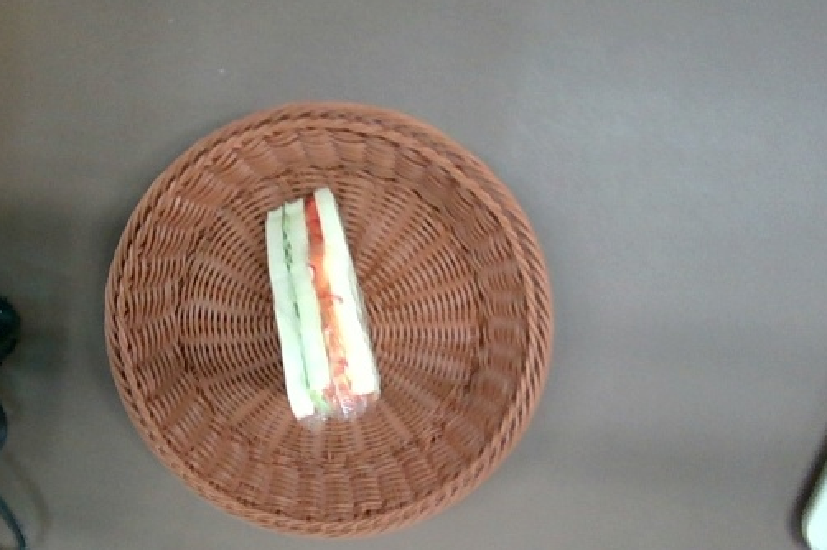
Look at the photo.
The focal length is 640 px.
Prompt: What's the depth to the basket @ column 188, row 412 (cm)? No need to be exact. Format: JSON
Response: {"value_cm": 47}

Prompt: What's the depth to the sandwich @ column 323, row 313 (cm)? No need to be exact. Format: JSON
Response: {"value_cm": 37}

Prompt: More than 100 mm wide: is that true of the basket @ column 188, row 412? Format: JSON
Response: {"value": true}

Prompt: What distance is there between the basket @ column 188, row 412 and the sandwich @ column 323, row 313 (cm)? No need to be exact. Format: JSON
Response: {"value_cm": 16}

